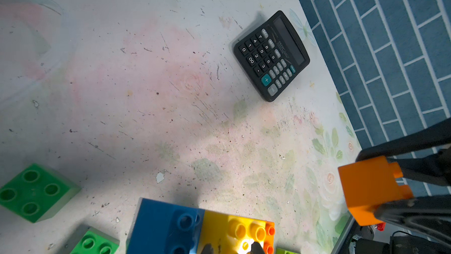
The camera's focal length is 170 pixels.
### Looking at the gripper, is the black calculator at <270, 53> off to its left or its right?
right

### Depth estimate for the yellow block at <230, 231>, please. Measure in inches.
3.9 in

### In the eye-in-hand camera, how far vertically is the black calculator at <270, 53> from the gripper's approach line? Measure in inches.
3.7 in up

